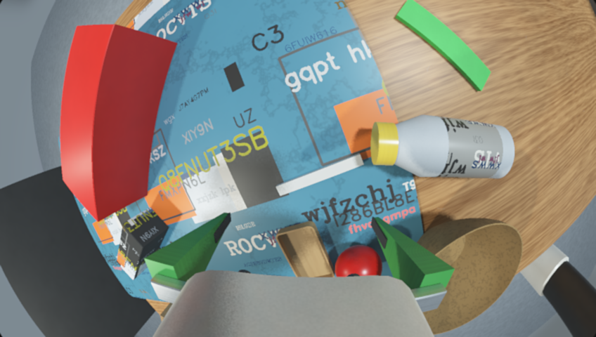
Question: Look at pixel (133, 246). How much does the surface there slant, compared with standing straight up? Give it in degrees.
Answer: 90°

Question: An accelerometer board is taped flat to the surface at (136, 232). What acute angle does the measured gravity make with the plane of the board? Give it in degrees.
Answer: 1°

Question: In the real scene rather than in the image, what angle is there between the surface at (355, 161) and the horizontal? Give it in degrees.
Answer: 1°

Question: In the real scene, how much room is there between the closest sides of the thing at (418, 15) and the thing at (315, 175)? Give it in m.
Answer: 0.116 m

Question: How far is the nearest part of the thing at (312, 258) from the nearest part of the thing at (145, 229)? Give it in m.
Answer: 0.144 m

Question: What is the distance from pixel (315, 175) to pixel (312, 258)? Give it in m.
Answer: 0.087 m

